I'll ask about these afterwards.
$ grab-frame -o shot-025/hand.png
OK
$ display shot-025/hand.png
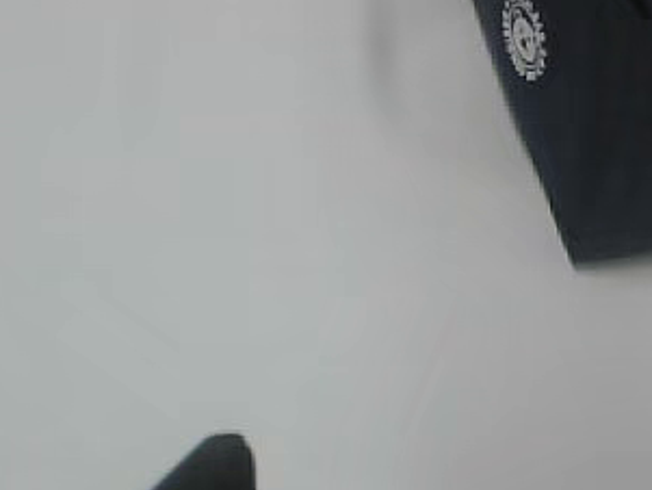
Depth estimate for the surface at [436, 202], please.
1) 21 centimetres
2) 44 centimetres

2) 44 centimetres

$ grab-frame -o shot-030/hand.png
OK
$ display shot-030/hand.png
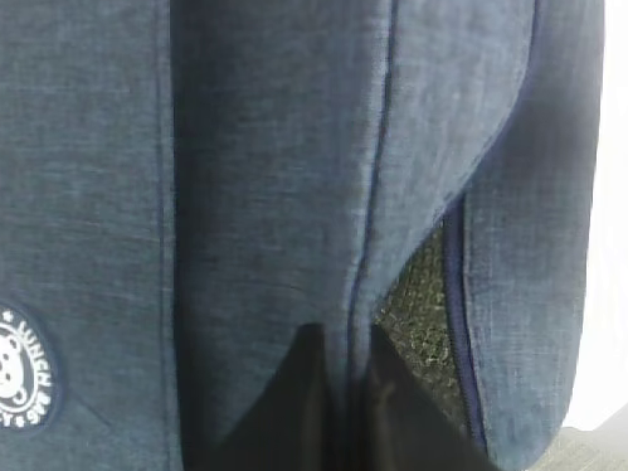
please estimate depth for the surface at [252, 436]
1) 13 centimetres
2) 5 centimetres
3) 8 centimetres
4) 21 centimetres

3) 8 centimetres

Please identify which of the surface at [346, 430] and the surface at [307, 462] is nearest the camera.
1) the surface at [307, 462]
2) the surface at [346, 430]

1) the surface at [307, 462]

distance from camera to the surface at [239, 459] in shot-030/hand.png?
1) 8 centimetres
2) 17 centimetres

1) 8 centimetres

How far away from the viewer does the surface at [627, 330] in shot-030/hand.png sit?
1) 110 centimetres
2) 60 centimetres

2) 60 centimetres

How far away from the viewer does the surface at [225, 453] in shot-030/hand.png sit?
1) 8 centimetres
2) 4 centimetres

1) 8 centimetres

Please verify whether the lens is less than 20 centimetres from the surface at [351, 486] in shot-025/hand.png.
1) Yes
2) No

2) No

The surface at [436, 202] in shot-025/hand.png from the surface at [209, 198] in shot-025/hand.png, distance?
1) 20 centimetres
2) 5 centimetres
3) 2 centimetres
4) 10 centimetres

4) 10 centimetres

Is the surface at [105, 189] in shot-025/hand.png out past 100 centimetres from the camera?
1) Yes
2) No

2) No

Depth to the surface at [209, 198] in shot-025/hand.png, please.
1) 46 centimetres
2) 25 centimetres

1) 46 centimetres

